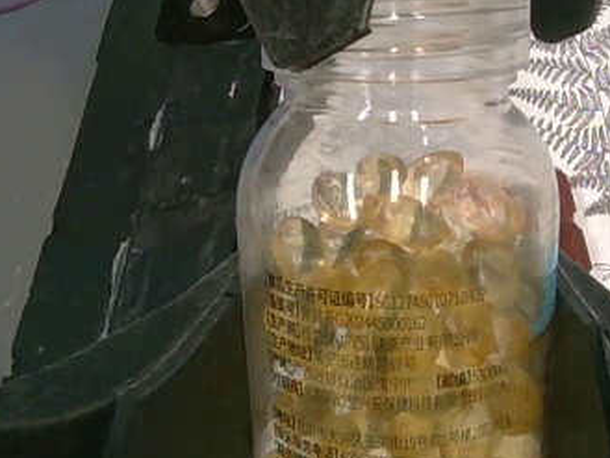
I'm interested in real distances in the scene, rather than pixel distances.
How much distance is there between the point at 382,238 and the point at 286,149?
0.063ft

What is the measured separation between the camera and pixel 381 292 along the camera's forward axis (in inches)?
3.75

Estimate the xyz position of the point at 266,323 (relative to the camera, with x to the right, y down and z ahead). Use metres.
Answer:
(-0.005, 0.013, 0.107)

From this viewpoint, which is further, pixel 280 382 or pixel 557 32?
pixel 557 32

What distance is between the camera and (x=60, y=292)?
427 mm

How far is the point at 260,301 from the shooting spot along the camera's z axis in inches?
4.22

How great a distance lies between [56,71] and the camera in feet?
1.660

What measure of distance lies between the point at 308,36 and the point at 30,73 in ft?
1.553

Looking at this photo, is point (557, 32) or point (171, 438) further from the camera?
point (557, 32)

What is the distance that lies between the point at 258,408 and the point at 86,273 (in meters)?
0.331

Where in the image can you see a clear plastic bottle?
(401,177)

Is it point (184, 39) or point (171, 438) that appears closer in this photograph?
point (171, 438)

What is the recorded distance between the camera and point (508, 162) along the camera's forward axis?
9.8 centimetres

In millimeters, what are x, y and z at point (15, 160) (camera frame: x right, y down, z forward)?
(-180, -44, 483)

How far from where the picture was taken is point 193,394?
9.7cm

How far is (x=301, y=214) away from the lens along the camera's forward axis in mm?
99

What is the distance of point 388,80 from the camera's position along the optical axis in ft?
0.302

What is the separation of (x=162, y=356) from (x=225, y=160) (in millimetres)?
342
